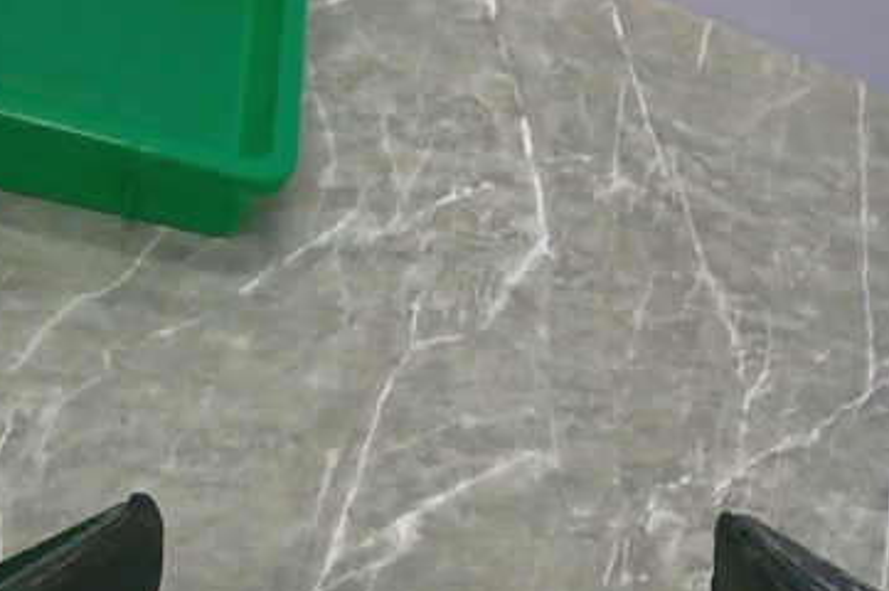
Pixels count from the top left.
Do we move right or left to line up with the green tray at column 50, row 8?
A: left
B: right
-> A
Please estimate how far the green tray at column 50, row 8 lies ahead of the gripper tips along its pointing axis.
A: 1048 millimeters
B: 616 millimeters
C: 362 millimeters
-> C
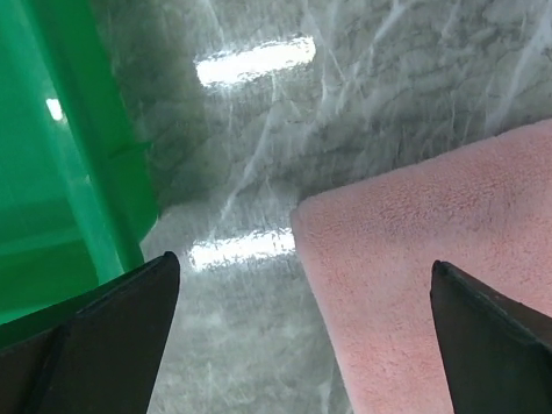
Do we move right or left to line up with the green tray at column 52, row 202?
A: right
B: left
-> B
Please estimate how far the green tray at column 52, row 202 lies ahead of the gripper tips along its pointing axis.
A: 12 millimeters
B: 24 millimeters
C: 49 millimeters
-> C
